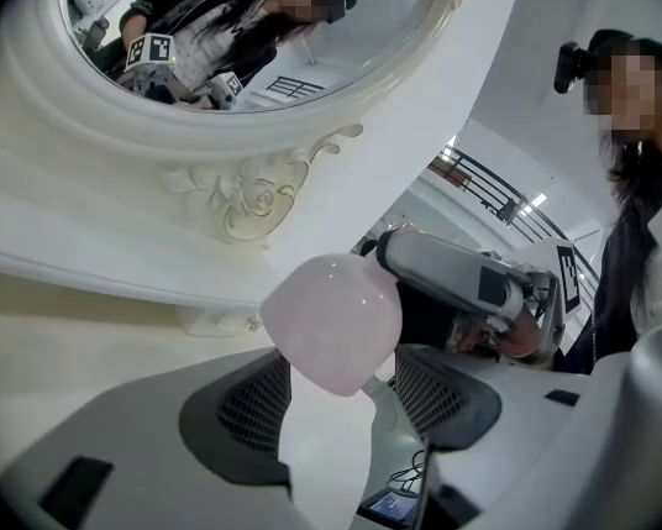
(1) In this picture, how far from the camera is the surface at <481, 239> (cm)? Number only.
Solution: 212.8
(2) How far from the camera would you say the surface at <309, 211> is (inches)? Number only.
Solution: 15.8
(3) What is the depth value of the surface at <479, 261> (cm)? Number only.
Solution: 8.0
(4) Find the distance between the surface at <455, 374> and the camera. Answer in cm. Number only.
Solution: 6.5
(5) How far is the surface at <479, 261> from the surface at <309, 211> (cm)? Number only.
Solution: 36.3
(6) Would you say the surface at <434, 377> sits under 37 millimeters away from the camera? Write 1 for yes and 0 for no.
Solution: 0
